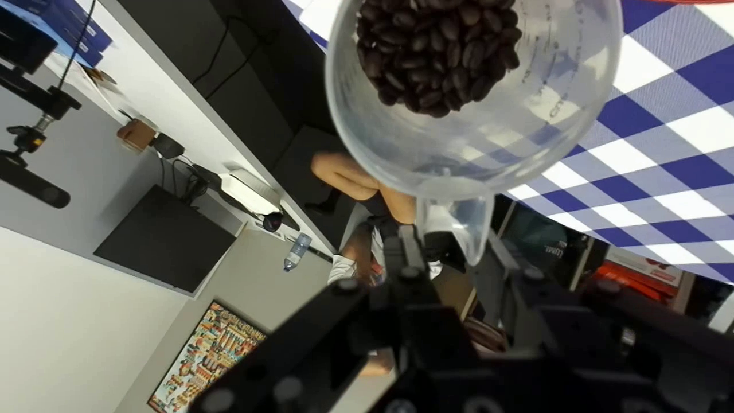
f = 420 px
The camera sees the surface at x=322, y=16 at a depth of 0.39 meters.
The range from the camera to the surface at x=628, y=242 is 0.54 meters.
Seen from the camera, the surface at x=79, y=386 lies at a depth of 1.92 meters.
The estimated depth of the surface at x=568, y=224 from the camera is 0.58 meters.
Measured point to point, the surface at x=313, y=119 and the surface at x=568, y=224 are 1.89 meters apart.
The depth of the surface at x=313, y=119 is 2.30 meters.
